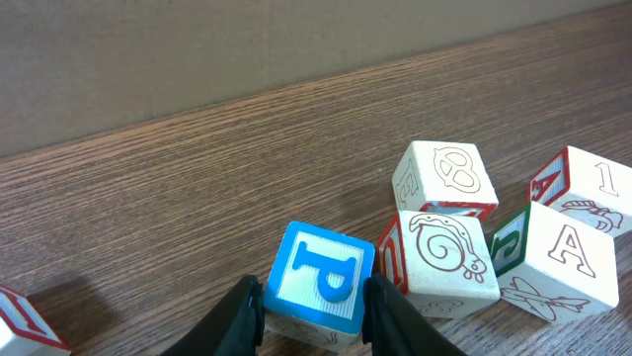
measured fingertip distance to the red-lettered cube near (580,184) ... 124 mm
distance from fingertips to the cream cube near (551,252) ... 86 mm
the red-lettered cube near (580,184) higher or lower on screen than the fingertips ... higher
